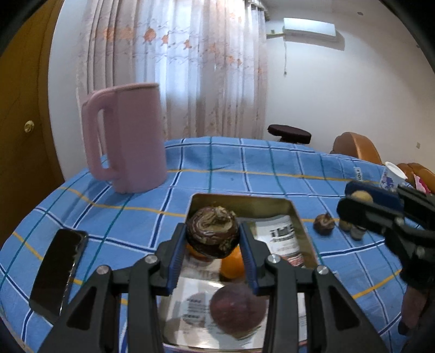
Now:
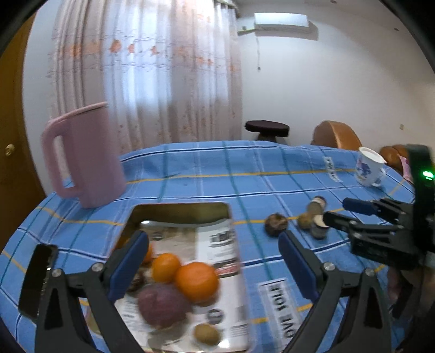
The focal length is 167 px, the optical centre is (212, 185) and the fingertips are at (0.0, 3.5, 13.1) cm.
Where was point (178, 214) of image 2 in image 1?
[236, 206]
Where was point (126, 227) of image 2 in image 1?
[187, 216]
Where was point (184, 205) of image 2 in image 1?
[245, 198]
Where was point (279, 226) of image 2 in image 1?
[328, 225]
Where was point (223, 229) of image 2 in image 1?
[281, 224]
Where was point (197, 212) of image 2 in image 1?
[256, 206]
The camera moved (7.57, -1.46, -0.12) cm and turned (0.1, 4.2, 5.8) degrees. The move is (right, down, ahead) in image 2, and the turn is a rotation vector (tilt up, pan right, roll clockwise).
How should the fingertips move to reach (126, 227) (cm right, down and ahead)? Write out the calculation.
Match in image 1: (187, 216)
Lens distortion: too large to triangulate
Estimated depth ≈ 20.4 cm
Right of the camera ≈ -12.0 cm
Down from the camera ≈ 5.7 cm
From the fingertips = (right, down, depth) - fingertips = (-12.0, 5.7, 20.4) - (0.0, 3.5, 13.1) = (-12.0, 2.2, 7.3) cm
Between the fingers? no
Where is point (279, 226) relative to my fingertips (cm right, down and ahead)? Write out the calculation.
Match in image 1: (328, 225)
Lens distortion: too large to triangulate
Estimated depth ≈ 22.8 cm
Right of the camera ≈ 9.9 cm
Down from the camera ≈ 6.1 cm
From the fingertips = (right, down, depth) - fingertips = (9.9, 6.1, 22.8) - (0.0, 3.5, 13.1) = (9.9, 2.6, 9.7) cm
Between the fingers? no
